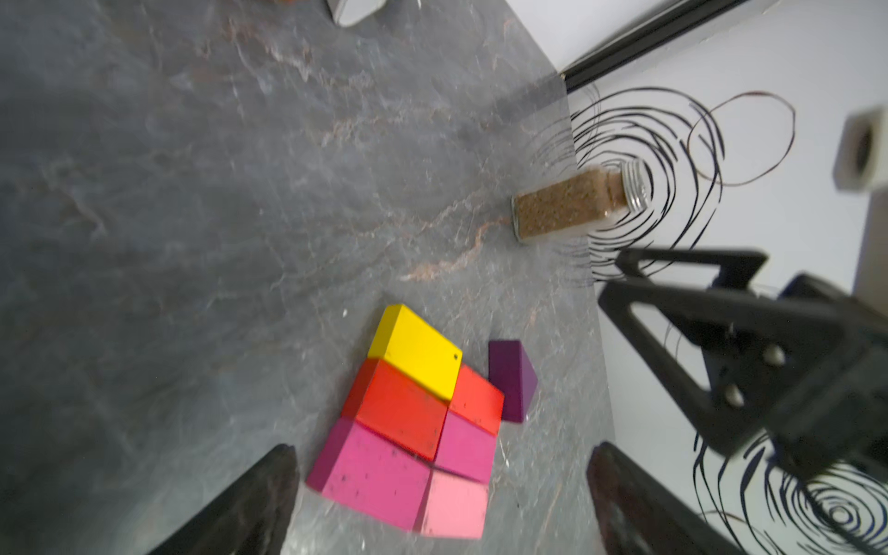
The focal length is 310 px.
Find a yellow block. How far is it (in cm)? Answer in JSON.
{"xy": [408, 343], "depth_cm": 17.2}
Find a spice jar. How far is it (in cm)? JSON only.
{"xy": [562, 211], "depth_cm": 28.9}
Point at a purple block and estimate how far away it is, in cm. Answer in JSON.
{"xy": [513, 376], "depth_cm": 23.9}
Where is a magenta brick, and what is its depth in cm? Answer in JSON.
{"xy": [365, 475], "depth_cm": 14.2}
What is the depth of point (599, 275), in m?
0.575
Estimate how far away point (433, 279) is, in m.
0.217
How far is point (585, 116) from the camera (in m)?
0.591
